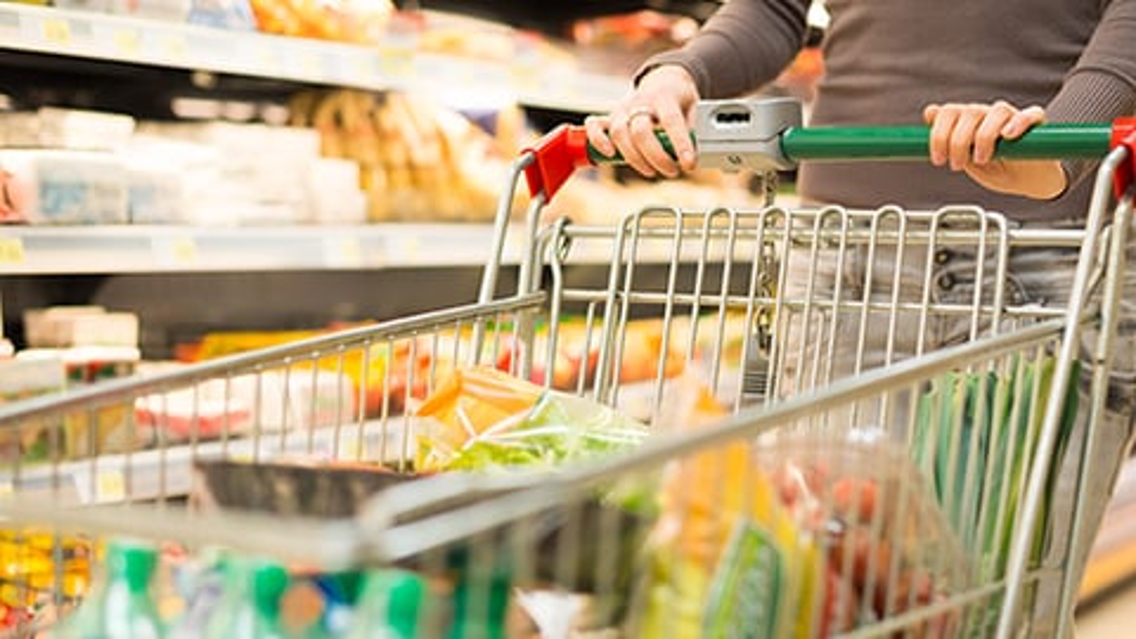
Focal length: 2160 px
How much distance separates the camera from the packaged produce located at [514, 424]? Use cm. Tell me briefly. 169 cm or so.
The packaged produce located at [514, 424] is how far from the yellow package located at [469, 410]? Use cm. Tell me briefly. Somewhere around 4 cm.
